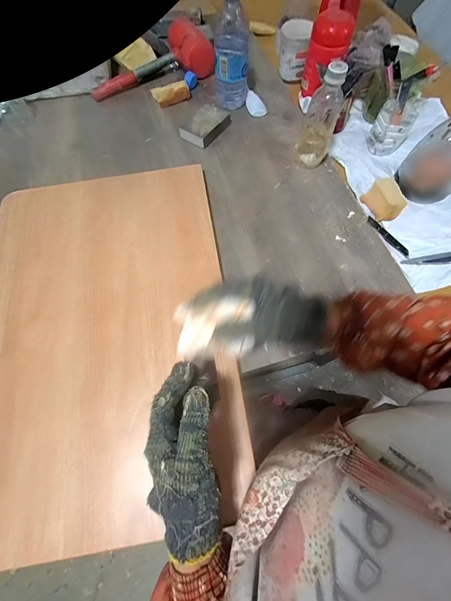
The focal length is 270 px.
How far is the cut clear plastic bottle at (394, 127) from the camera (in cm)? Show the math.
Opposite edges: (409, 99), (380, 157)
Real size ≈ 13.1 cm
Apparent size = √((409 − 380)² + (157 − 99)²) = 65 px
Distance from the camera = focal length × real size ÷ apparent size = 270 × 13.1 ÷ 65 = 54.4 cm
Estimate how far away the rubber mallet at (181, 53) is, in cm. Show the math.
Opposite edges: (95, 101), (190, 20)
Real size ≈ 29.7 cm
Apparent size = √((190 − 95)² + (101 − 20)²) = 125 px
Distance from the camera = focal length × real size ÷ apparent size = 270 × 29.7 ÷ 125 = 64.2 cm
